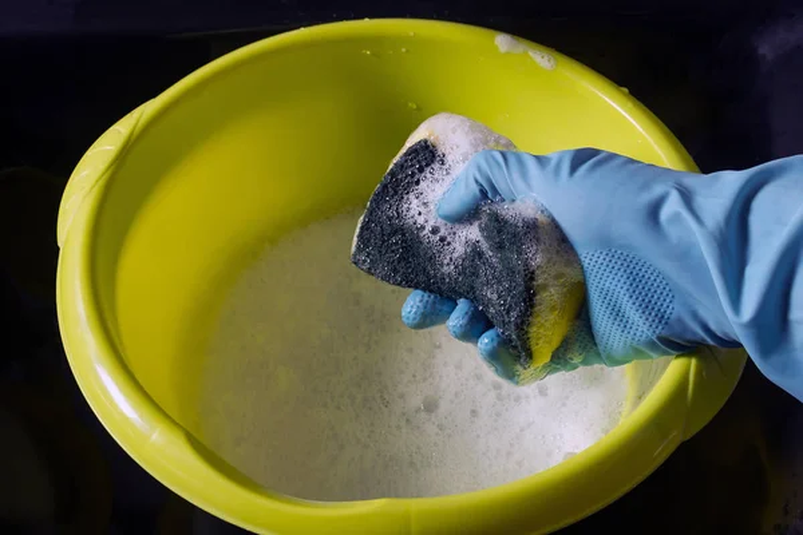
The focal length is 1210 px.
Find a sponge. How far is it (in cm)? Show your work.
Location: (475, 245)
Opposite edges: (392, 165), (564, 336)
Size in pixels = sqrt((564 - 392)**2 + (336 - 165)**2) = 243 px
Physical size ~ 11.0 cm
Depth = focal length * physical size / size in pixels = 1210 * 11.0 / 243 = 54.8 cm
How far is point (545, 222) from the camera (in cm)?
51.1
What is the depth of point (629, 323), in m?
0.50
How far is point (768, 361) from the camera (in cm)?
45.9
